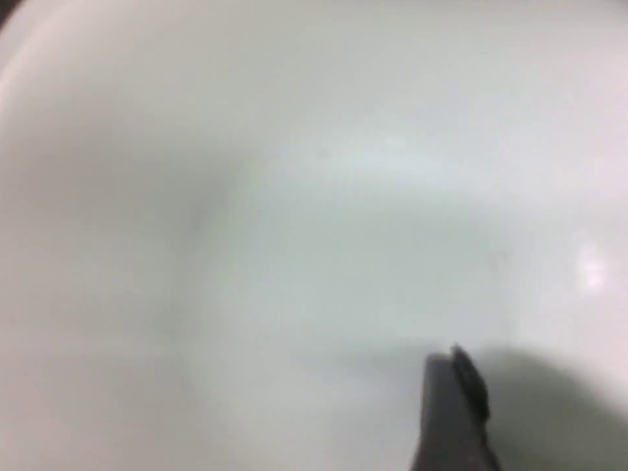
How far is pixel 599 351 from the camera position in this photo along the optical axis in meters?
0.118

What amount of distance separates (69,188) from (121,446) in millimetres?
58

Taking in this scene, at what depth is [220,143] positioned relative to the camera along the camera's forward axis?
0.126 m

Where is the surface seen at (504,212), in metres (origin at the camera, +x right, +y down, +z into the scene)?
(0.039, -0.005, 0.122)

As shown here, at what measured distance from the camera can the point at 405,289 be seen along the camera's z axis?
0.126 metres

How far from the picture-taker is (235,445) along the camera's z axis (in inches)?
5.21

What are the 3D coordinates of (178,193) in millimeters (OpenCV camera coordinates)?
(-29, -9, 130)

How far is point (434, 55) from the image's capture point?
113 millimetres

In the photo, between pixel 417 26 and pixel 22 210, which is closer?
pixel 417 26

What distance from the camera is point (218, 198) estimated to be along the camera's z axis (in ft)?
0.423

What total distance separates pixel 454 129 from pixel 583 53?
0.027m

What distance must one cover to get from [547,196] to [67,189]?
0.102 m

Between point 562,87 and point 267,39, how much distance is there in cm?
5.7

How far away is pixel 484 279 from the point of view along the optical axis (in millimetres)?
124

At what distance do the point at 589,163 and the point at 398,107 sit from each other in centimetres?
3.9

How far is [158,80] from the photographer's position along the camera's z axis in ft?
0.406

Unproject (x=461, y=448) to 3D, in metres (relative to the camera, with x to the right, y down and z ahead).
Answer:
(0.021, 0.030, 0.084)

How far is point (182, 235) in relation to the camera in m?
0.131

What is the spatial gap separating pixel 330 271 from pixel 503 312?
0.123 ft
